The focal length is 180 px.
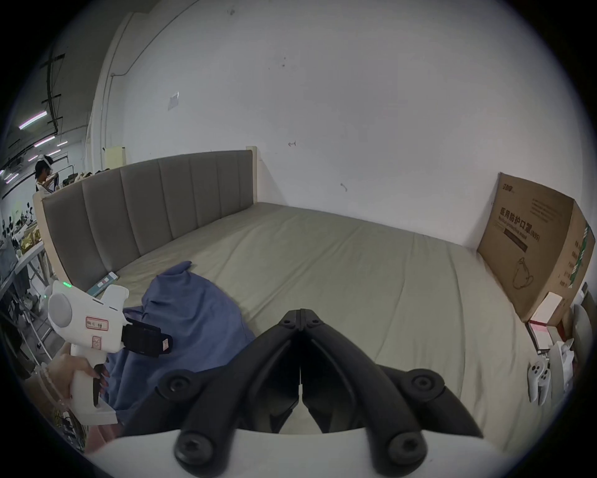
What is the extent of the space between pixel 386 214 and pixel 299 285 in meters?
0.710

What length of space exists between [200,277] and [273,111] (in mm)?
1003

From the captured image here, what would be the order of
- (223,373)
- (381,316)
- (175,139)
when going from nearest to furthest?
(223,373), (381,316), (175,139)

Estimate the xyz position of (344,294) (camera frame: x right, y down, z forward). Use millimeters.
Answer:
(120, 143, 436)

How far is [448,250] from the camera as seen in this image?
2.218ft

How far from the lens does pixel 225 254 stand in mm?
574

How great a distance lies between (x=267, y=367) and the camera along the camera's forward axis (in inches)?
2.30

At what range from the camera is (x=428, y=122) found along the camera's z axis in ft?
1.968

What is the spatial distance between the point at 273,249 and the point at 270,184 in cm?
64.2

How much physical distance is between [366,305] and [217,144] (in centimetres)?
140.8

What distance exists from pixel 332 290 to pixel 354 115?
861 mm

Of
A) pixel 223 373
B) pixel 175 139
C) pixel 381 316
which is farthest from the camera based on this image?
pixel 175 139

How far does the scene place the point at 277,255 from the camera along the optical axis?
1.910ft

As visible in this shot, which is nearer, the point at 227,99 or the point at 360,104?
the point at 360,104

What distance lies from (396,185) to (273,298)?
2.726ft

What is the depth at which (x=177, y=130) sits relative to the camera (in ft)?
4.092

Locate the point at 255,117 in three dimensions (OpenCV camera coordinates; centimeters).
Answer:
(-28.2, -79.0, 95.2)

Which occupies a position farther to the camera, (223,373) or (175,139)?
(175,139)

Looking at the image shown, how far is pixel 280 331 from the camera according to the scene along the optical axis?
83 mm

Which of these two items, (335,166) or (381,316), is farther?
(335,166)

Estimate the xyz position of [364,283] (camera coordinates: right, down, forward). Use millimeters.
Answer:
(189, 127, 474)

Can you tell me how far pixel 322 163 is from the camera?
0.931 m

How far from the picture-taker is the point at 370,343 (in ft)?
0.989
